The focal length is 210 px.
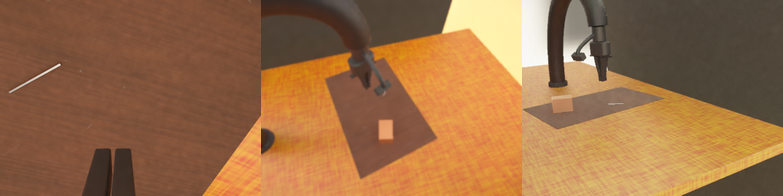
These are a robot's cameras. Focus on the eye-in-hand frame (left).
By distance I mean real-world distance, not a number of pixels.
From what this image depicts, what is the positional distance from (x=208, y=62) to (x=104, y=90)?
0.308 feet

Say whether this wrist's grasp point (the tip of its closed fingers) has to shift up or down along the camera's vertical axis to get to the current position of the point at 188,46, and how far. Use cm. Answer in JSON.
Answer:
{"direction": "up", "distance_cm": 8.2}

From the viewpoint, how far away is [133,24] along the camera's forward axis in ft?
0.55

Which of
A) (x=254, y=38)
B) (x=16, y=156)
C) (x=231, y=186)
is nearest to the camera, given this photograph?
(x=254, y=38)

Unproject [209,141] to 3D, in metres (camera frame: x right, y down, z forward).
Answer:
(0.083, 0.045, 0.226)

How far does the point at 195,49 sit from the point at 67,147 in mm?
160

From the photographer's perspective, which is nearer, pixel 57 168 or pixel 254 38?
pixel 254 38

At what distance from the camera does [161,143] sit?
22.6 centimetres

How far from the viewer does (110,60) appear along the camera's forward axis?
7.12 inches

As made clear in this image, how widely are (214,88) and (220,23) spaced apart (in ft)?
0.19

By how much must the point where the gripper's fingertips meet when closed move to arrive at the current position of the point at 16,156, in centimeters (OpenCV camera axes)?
(-11.4, 2.4, 10.3)

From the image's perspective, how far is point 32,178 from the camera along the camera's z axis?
25.0 centimetres

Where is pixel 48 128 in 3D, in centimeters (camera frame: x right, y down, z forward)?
(-8.2, 3.1, 21.5)

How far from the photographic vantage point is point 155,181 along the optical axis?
0.26 meters

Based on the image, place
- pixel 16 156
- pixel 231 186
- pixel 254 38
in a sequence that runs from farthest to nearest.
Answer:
pixel 231 186 > pixel 16 156 > pixel 254 38

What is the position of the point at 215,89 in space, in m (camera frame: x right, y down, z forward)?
(0.078, -0.008, 0.195)

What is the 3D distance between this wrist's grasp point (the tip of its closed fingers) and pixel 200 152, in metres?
0.14

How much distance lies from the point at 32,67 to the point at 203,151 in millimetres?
190

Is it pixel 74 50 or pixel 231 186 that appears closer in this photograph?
pixel 74 50

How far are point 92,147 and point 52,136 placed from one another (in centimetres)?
4.3

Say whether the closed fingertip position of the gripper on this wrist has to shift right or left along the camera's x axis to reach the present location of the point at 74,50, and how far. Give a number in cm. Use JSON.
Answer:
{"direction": "left", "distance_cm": 3.6}

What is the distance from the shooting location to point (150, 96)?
19.8 cm

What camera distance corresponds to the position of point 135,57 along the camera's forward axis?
0.18 m

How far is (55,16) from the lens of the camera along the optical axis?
0.536ft

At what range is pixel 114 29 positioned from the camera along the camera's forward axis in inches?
6.63

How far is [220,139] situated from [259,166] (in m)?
0.07
